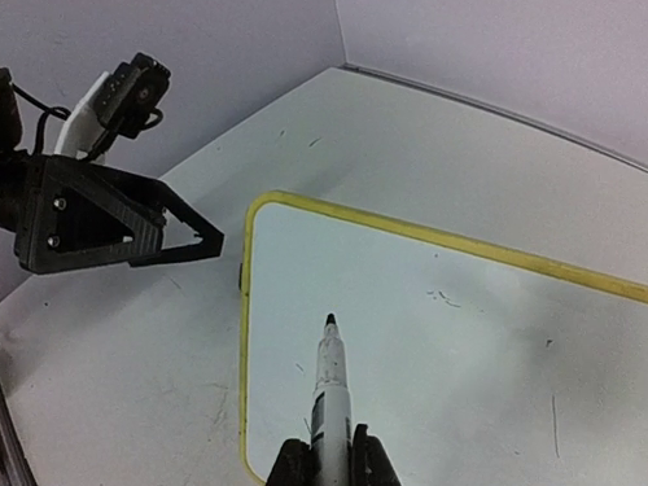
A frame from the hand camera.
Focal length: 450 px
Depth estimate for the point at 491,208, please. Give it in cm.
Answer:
45.6
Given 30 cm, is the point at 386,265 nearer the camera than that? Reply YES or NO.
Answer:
YES
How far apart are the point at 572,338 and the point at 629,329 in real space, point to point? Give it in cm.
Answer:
2.5
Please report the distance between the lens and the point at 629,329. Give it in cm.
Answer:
14.6
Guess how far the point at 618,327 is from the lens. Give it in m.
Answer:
0.149
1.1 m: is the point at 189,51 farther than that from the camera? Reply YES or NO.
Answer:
NO
